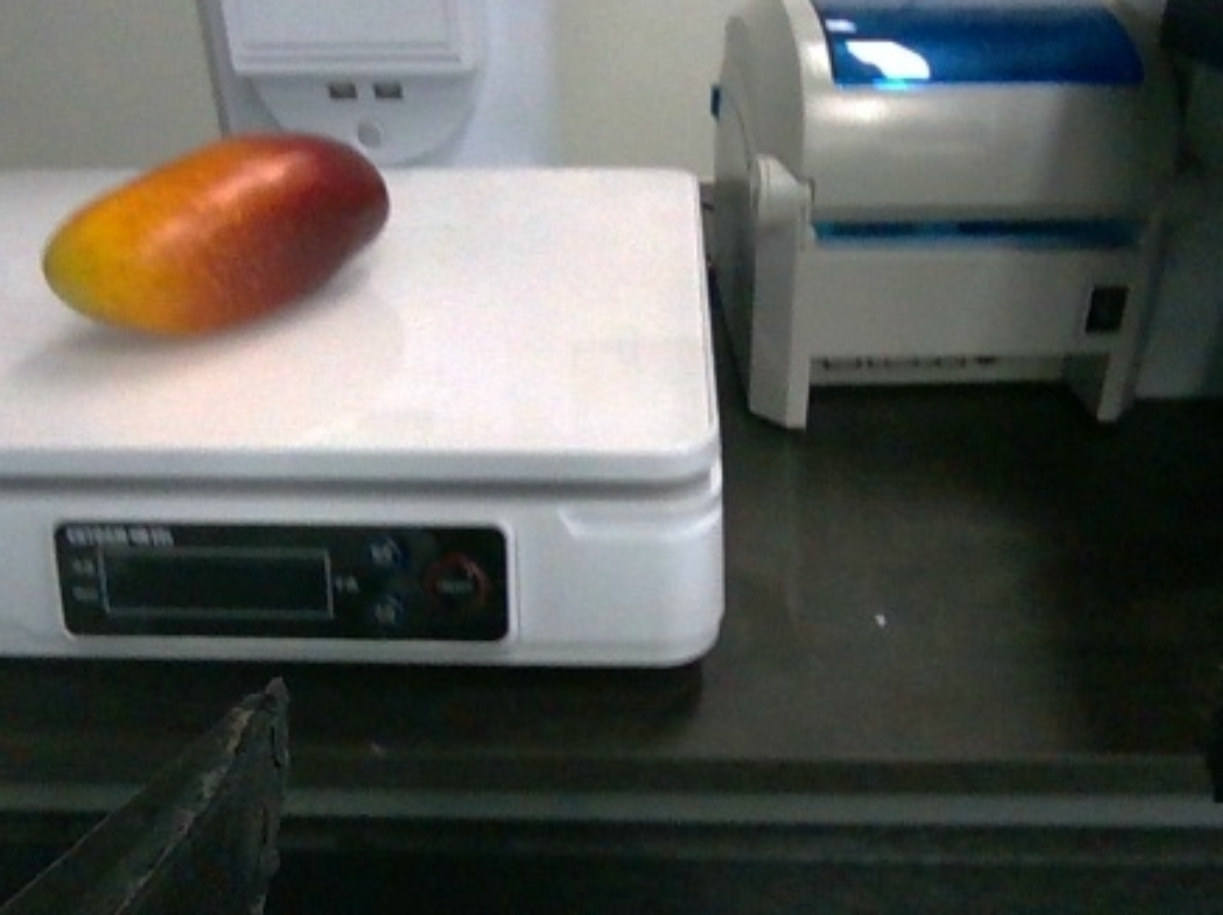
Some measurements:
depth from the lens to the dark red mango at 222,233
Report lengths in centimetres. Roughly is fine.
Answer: About 36cm
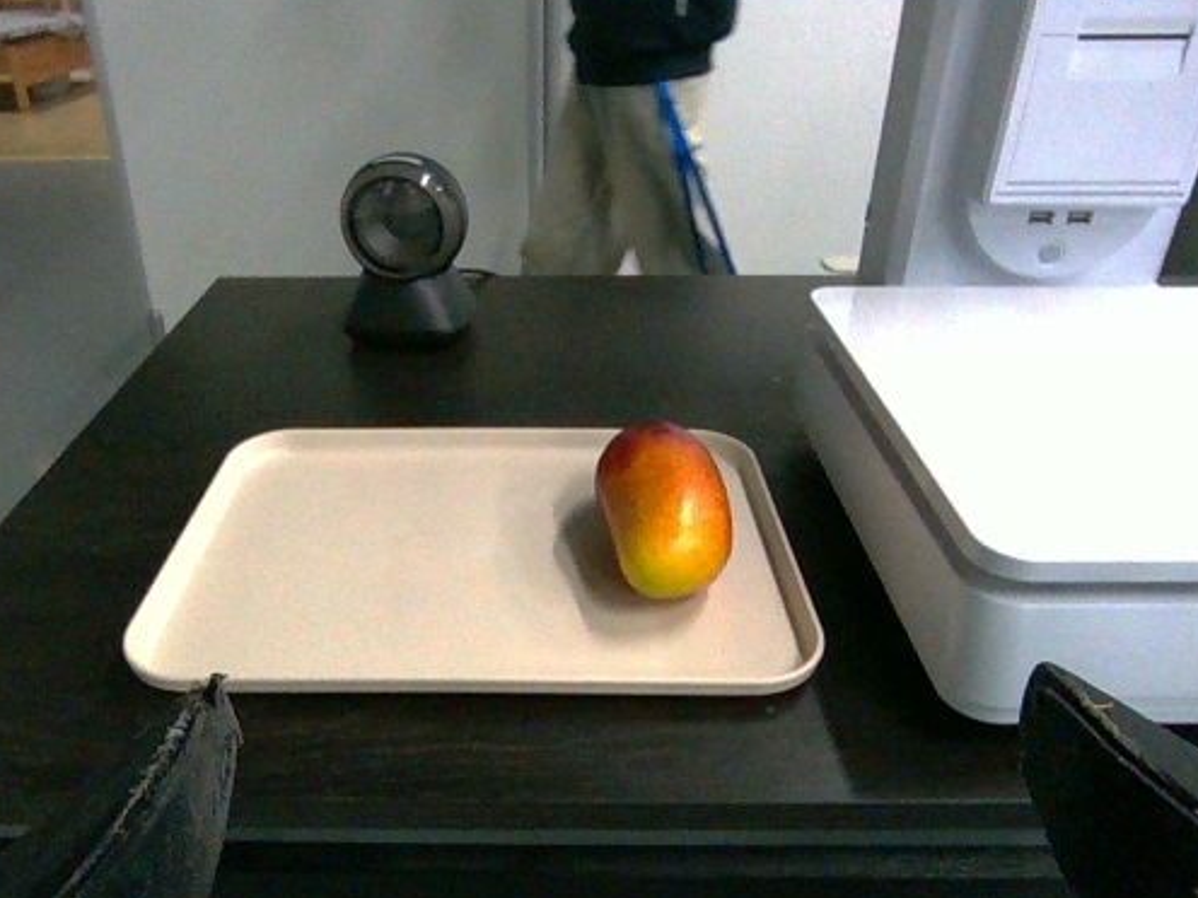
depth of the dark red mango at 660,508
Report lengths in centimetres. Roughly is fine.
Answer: About 44cm
